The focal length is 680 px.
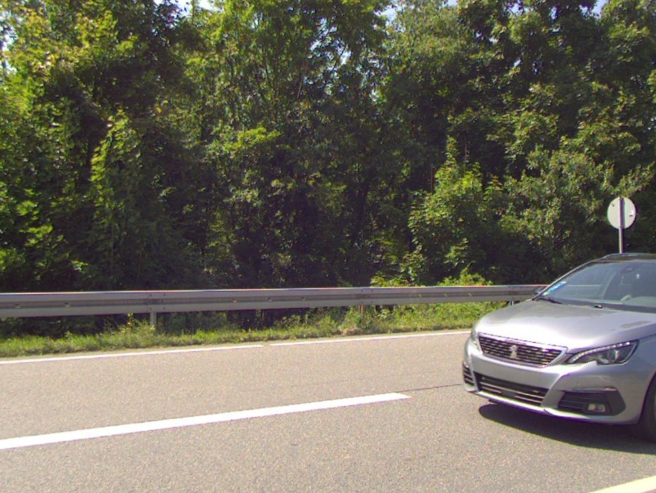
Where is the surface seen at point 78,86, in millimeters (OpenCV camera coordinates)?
(-5440, -3324, 14392)

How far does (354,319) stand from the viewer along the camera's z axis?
1231cm

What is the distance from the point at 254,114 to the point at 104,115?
11404mm

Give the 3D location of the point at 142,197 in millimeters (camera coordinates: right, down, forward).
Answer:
(-4387, -1098, 15772)

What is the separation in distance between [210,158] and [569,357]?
24681 millimetres

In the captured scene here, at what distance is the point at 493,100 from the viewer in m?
26.4

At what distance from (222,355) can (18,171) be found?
7.31 m

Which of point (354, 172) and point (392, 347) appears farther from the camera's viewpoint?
point (354, 172)

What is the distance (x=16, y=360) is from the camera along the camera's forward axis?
786cm

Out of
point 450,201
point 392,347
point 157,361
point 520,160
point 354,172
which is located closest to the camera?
point 157,361

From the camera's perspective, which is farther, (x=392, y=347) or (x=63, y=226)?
(x=63, y=226)

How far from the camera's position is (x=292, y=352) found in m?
9.14

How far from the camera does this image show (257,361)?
8435 mm

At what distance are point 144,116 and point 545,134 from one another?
1427 cm

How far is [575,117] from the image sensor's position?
23.4m

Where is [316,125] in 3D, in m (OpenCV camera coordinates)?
(-0.43, -4.16, 24.40)

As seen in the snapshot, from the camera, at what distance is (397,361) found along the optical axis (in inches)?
343

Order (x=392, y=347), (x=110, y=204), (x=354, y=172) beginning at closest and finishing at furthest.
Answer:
(x=392, y=347), (x=110, y=204), (x=354, y=172)

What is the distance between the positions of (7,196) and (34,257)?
152 cm

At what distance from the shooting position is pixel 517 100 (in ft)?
80.3

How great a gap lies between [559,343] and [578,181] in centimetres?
1679

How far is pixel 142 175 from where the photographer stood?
1509 cm
